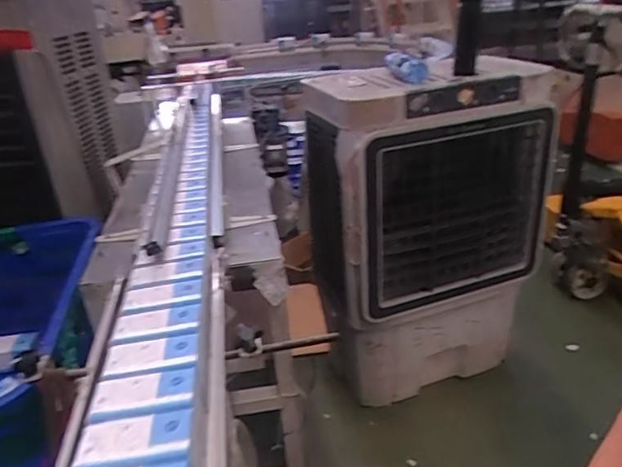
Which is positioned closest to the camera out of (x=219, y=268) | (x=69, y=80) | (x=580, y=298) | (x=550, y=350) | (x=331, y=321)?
(x=219, y=268)

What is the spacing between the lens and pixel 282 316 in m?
1.49

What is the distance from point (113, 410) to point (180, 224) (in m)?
0.47

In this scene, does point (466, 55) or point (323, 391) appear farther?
point (323, 391)

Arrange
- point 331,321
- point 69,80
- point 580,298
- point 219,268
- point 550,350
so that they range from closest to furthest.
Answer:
point 219,268
point 69,80
point 331,321
point 550,350
point 580,298

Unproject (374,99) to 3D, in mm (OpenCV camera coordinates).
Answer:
(160, -338, 1324)

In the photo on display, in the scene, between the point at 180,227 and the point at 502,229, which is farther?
the point at 502,229

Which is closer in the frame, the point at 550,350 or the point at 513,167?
the point at 513,167

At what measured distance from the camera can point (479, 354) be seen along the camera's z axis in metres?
1.86

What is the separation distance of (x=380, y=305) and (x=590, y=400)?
831 mm

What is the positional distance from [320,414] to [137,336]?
1.14 m

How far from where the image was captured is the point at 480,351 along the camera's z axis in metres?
1.86

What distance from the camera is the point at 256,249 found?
1117 mm

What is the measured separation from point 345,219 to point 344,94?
0.36 meters

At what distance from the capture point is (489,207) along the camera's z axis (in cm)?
159.1

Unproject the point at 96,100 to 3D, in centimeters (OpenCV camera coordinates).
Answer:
(-59.7, -37.0, 144.2)

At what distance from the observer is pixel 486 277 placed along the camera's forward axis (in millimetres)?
1687

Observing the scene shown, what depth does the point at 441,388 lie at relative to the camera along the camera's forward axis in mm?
1841

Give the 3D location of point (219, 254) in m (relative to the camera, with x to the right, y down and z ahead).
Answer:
(-0.178, 0.040, 1.010)

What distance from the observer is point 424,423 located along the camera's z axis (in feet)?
5.74

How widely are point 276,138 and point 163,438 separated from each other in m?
1.80

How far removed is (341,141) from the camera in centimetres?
136.1

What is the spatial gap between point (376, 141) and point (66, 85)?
0.82 metres
